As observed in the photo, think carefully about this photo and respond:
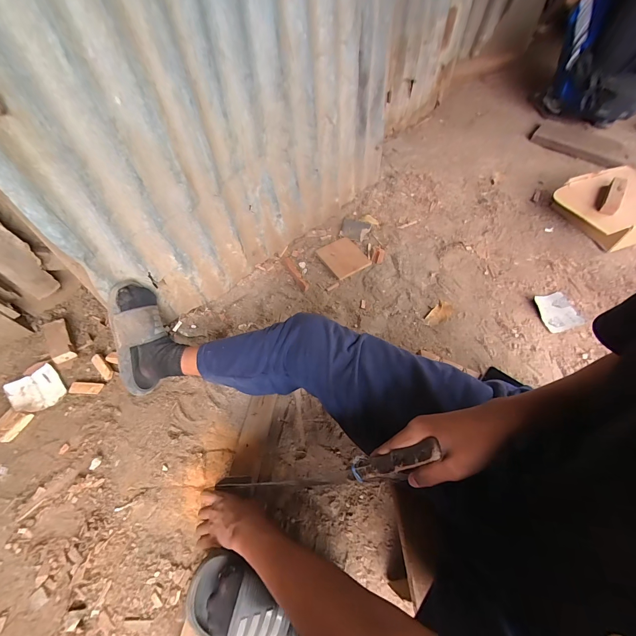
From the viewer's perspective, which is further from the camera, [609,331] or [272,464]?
[272,464]

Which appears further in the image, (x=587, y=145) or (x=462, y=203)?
(x=587, y=145)

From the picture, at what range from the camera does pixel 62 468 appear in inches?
24.92

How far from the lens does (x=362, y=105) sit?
0.89m

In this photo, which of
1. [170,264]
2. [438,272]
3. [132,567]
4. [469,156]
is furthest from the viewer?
[469,156]

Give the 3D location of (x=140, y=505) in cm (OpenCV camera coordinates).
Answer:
(-35.0, 37.0, 59.2)

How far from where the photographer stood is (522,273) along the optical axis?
0.92m

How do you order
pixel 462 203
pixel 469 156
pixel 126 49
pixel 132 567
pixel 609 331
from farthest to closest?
1. pixel 469 156
2. pixel 462 203
3. pixel 132 567
4. pixel 126 49
5. pixel 609 331

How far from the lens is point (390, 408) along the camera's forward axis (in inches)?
18.27

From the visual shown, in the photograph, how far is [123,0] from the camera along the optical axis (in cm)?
42.6

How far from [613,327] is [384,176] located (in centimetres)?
102.0

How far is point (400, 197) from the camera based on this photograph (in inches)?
43.94

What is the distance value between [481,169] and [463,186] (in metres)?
0.15

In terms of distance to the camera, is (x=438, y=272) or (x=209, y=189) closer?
(x=209, y=189)

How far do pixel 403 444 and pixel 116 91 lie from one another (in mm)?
670

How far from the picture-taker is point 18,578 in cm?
53.9

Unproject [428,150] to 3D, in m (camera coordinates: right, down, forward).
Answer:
(0.482, -0.734, 1.313)

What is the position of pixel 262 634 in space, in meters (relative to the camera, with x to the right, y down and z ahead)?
(-0.076, 0.438, 0.415)

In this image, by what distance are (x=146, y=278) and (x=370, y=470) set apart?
0.64 metres

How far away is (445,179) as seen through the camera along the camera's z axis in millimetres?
1174

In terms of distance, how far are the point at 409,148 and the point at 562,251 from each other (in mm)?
740

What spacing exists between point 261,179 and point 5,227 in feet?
1.88

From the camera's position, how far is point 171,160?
58.8cm
